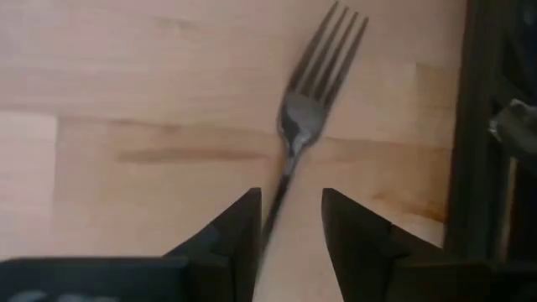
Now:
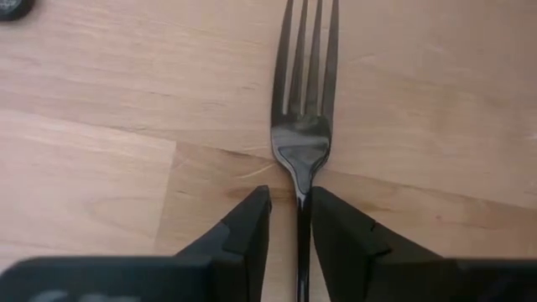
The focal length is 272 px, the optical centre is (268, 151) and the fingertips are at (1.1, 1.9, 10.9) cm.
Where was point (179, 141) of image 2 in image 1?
[61, 116]
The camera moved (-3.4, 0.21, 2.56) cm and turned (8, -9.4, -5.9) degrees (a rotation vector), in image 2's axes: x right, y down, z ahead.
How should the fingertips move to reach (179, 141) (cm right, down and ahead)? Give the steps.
Same point in image 1: (61, 116)
Lens distortion: small
Without the rotation = (61, 116) rotated by (-8, 9.4, 5.9) degrees = (128, 139)
Shift in x = 128 − 179 = -51 px
Pixels from centre = 128 − 268 = -140 px
Depth = (focal length × move right − pixels from centre × move ahead) ÷ shift = (272 × (-3.4) − (-140) × 2.56) ÷ (-51) = (-924.8 − (-358.4)) ÷ (-51) = -566.4 ÷ (-51) = 11.1 cm
Right of the camera = (x − centre x) × depth ÷ focal length = (179 − 268) × 11.1 ÷ 272 = -3.6 cm
Down from the camera = (y − centre y) × depth ÷ focal length = (141 − 151) × 11.1 ÷ 272 = -0.4 cm
From the fingertips = (right, down, depth) − fingertips = (-3.6, -0.4, 11.1) − (1.1, 1.9, 10.9) = (-4.7, -2.3, 0.2) cm
Would the fingertips close on that exact spot? no
